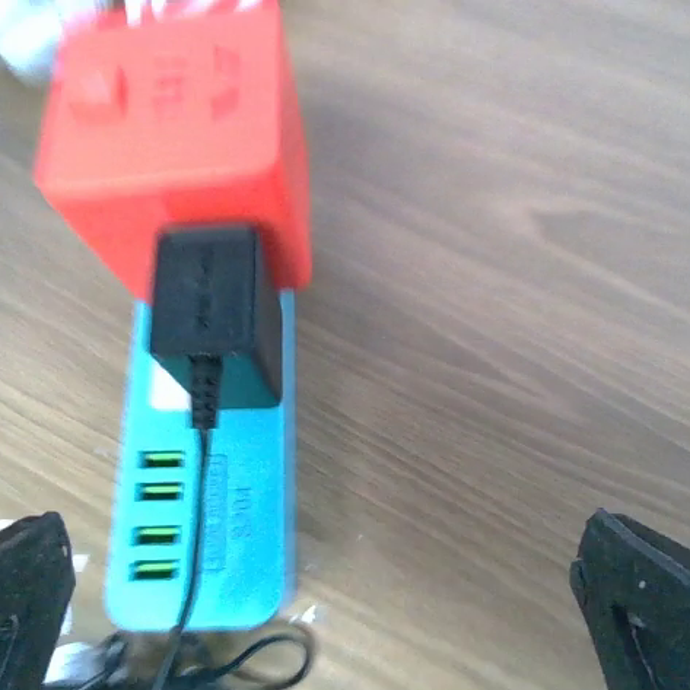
What do the fingertips have to move, sideways, up/down and forward/back, to reach the black plug adapter at (215, 295)?
[A] 25 mm right / 25 mm down / 53 mm forward [B] 25 mm left / 25 mm down / 53 mm forward [C] 25 mm left / 25 mm up / 53 mm forward [D] 25 mm right / 25 mm up / 53 mm forward
C
